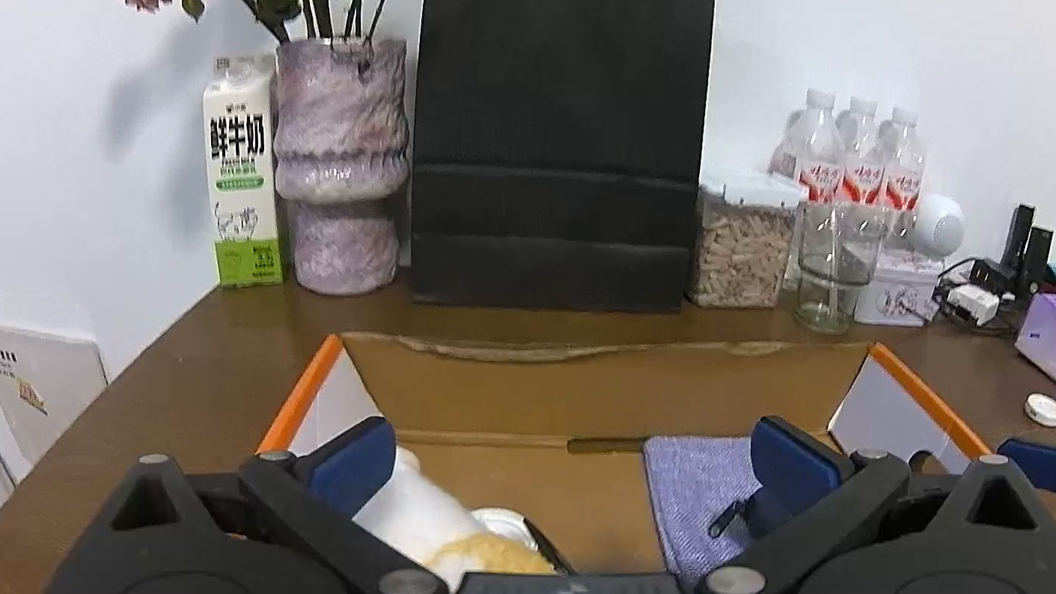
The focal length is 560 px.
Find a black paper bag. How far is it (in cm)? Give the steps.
Position in the image: (556, 133)
Endpoints: (414, 119), (702, 142)
Span in pixels = √((702 − 414)² + (142 − 119)²) = 289 px
True span ≈ 25.3 cm
Depth = focal length × true span ÷ span in pixels = 560 × 25.3 ÷ 289 = 49.0 cm
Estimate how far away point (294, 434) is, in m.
0.216
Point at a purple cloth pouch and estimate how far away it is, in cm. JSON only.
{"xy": [697, 492], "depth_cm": 28.8}
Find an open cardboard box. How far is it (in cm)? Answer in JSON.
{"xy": [600, 372], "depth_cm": 31.3}
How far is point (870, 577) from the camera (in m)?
0.055
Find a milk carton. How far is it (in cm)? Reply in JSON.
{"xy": [242, 172], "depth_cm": 47.5}
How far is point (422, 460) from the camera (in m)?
0.303
